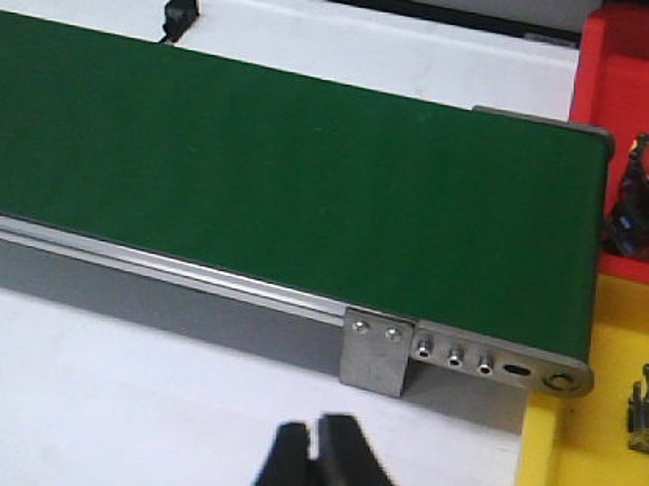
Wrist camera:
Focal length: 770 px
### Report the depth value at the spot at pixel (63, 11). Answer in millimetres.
Maybe 614 millimetres.

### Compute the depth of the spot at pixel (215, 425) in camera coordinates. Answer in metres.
That's 0.39 metres.

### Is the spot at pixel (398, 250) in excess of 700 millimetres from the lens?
no

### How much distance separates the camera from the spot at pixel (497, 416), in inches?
Estimated at 16 inches.

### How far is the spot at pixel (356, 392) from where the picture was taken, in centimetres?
Somewhere near 40 centimetres.

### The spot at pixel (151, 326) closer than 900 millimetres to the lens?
yes

